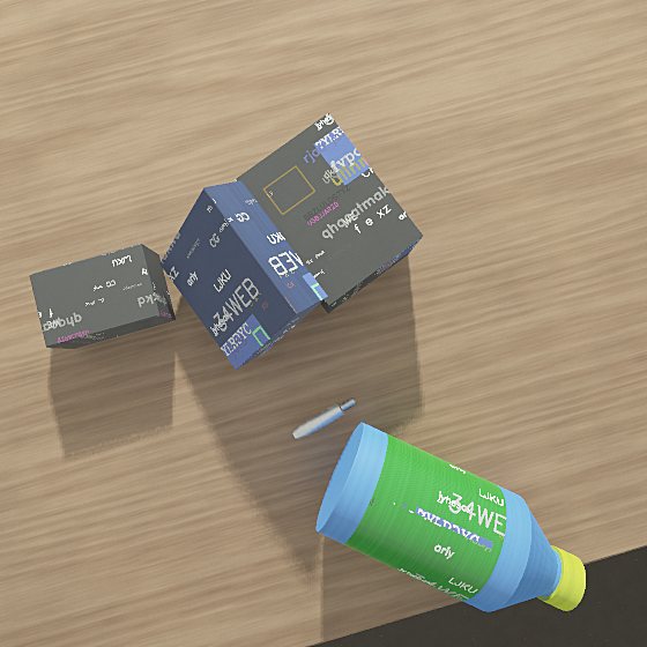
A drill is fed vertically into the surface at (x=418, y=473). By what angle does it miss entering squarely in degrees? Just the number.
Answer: 46
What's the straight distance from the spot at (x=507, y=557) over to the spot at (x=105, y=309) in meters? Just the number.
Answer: 0.261
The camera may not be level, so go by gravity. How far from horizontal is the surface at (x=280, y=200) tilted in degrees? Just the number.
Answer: 0
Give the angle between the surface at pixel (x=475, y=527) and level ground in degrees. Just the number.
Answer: 21
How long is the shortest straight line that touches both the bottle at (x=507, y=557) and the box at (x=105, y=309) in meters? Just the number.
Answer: 0.137
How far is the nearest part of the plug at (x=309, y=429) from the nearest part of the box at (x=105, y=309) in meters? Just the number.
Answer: 0.107
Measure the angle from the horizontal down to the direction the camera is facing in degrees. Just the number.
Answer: 85
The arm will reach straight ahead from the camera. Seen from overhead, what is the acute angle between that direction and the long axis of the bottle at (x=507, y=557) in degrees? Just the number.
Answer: 65
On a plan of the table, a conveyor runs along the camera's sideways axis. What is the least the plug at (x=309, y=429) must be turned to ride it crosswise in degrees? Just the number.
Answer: 61
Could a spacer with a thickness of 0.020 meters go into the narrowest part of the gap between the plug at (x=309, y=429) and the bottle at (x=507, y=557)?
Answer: no
